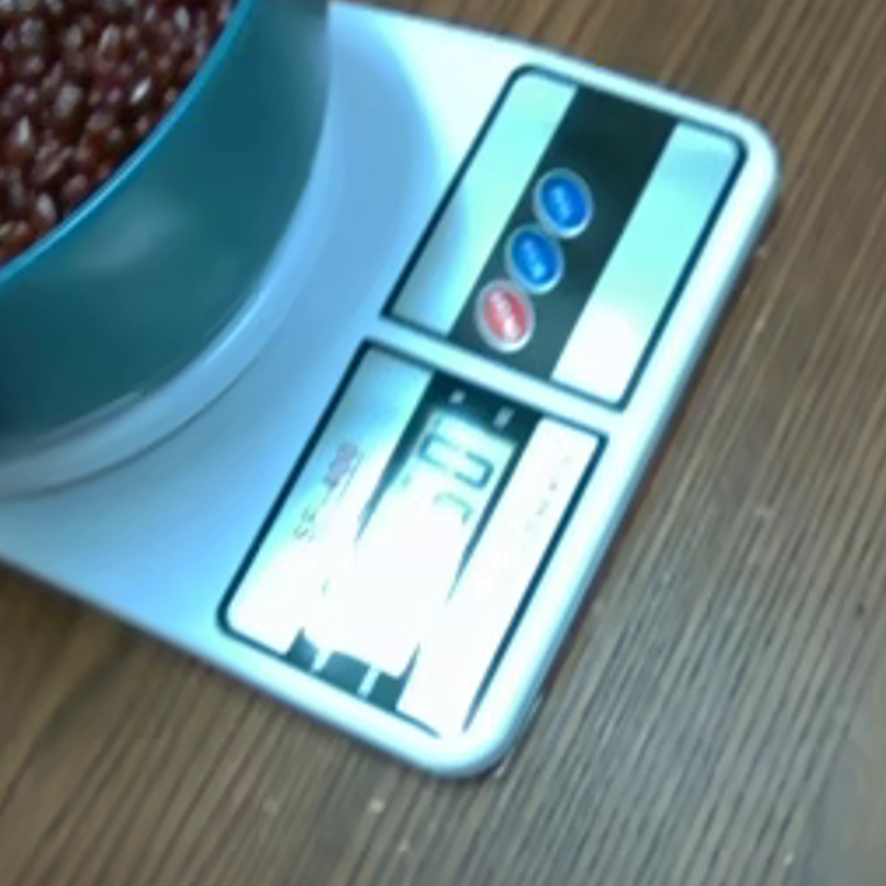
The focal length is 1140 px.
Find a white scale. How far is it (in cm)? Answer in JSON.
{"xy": [330, 513], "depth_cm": 22.9}
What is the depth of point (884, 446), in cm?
22.8
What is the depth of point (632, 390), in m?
0.23
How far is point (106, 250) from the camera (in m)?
0.17
